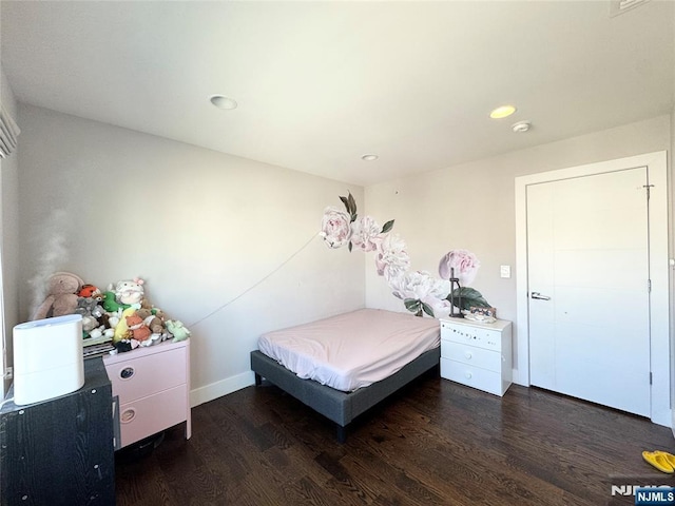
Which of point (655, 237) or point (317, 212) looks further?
point (317, 212)

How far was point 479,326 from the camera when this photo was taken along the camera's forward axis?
9.09ft

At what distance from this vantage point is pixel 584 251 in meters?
2.49

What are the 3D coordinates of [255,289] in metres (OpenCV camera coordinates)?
(-0.90, 0.40, 3.00)

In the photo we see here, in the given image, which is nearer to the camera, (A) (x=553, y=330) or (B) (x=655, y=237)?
(B) (x=655, y=237)

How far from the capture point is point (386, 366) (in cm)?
237

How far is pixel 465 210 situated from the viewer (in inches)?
127

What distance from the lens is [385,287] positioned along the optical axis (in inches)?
161

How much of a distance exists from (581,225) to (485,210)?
836mm

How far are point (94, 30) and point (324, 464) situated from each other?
2683mm

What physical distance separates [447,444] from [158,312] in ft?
7.91

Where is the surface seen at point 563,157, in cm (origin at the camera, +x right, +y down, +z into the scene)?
(213, -90, 258)

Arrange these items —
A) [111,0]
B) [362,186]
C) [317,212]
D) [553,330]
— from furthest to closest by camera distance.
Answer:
[362,186], [317,212], [553,330], [111,0]

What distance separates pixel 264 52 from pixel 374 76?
621 mm

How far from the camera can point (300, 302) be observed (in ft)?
11.3

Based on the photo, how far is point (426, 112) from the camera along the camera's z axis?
2.00m

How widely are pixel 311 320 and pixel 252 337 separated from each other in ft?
2.74

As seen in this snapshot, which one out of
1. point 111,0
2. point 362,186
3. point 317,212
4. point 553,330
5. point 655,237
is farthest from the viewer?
point 362,186

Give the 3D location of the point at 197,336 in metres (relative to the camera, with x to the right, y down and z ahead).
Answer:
(-1.31, 0.79, 2.57)

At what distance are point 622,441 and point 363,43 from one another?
10.3 ft

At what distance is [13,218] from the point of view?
5.39 feet

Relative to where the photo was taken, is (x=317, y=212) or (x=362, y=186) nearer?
(x=317, y=212)

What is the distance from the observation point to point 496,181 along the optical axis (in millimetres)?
2980
